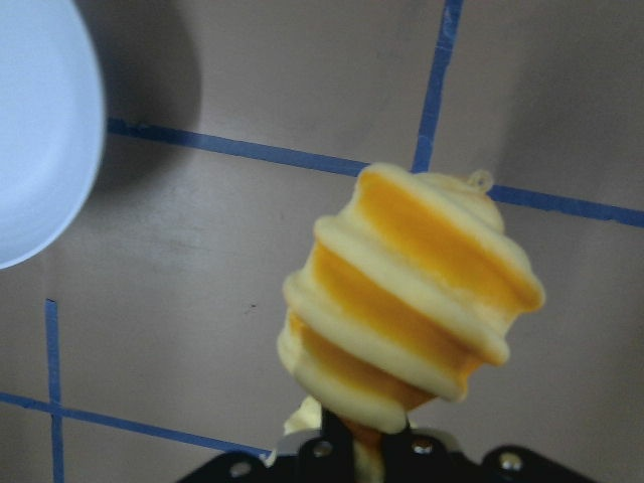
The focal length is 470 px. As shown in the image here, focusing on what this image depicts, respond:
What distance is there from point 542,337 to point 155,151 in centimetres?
28.9

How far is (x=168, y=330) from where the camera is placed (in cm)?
34.9

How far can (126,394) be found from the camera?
1.222ft

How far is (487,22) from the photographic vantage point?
0.866 ft

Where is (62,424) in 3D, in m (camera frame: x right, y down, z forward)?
(-0.218, 0.153, 0.389)

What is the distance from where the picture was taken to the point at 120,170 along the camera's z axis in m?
0.314

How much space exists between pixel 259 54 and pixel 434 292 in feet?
0.736

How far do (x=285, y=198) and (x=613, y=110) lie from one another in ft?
0.667

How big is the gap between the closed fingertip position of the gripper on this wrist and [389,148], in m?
0.177

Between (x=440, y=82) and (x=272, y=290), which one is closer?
(x=440, y=82)

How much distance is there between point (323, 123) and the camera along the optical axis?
29.1 centimetres

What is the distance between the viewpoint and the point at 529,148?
28.3cm

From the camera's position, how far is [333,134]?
0.959 feet

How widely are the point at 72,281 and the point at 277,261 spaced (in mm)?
155

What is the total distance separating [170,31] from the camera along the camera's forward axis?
0.283 m

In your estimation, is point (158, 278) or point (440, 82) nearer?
point (440, 82)

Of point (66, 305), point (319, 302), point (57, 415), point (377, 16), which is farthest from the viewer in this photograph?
point (57, 415)

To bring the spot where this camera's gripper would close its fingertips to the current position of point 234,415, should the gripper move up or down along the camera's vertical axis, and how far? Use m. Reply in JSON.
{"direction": "down", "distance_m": 0.079}

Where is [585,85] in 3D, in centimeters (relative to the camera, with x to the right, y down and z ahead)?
(15.0, -9.0, 26.8)

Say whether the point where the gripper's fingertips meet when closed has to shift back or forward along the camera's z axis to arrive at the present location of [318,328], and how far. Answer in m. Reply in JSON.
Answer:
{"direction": "back", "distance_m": 0.053}

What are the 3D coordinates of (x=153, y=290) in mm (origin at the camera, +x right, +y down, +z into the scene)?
(-124, 35, 340)

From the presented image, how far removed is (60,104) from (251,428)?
0.270 meters

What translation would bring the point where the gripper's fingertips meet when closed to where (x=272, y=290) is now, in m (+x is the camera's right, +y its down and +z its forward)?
(-0.048, -0.023, 0.170)

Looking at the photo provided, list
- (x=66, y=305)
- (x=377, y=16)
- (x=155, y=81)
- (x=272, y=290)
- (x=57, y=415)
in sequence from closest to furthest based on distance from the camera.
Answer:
(x=377, y=16) < (x=155, y=81) < (x=272, y=290) < (x=66, y=305) < (x=57, y=415)

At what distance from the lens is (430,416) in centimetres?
34.7

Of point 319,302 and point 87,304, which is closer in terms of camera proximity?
point 319,302

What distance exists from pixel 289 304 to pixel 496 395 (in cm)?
27.8
